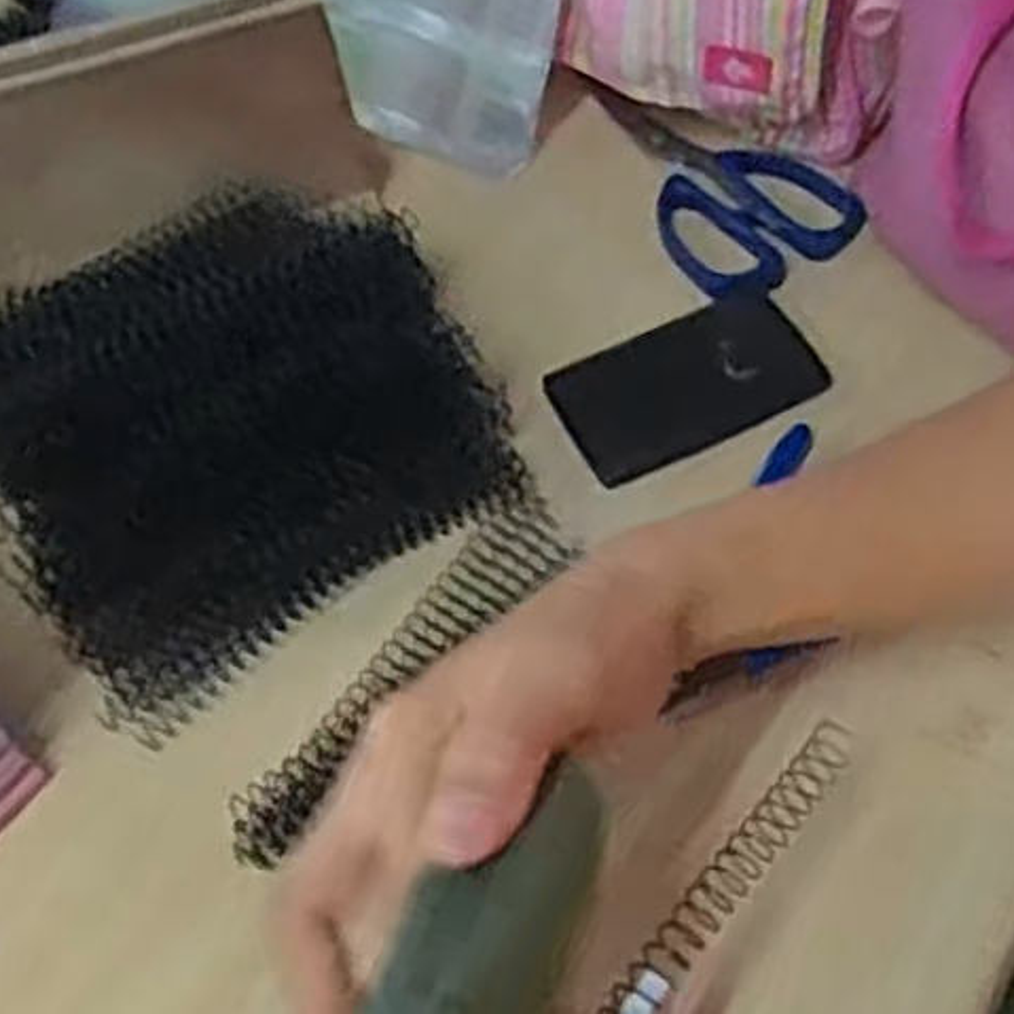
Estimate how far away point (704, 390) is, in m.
0.593
